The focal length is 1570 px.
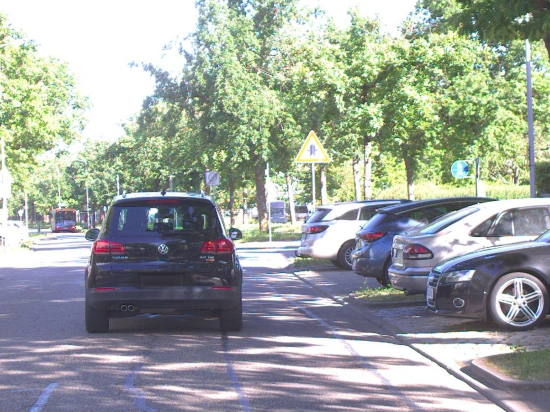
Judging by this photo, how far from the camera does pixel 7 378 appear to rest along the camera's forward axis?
555 inches

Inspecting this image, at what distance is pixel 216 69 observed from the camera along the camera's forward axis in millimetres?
63307

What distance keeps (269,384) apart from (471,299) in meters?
4.75

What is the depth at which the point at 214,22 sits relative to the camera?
2491 inches

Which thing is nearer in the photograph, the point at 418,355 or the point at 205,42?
the point at 418,355

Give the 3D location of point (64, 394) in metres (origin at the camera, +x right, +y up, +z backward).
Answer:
(-1.68, -1.49, -12.40)

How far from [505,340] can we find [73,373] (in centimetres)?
484

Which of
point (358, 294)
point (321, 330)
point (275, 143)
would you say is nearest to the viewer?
point (321, 330)

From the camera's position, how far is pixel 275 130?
61669mm

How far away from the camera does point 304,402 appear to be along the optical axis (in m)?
11.9

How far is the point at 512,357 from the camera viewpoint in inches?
567

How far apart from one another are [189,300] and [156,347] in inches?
31.6

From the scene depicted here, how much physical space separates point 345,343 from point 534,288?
216cm

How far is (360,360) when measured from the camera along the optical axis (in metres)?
15.1

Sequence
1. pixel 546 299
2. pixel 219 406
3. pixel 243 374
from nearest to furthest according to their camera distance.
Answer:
pixel 219 406
pixel 243 374
pixel 546 299

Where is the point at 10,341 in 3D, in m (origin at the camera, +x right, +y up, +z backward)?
(-3.02, -1.55, -17.82)

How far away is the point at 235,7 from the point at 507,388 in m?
51.6

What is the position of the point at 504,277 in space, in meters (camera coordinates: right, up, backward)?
(2.45, -0.76, -16.84)

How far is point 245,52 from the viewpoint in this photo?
63.2 meters

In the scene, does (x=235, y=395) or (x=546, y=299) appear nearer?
(x=235, y=395)

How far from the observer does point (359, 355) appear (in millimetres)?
15680

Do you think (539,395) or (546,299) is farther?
(546,299)

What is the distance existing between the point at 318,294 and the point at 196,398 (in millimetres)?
13890
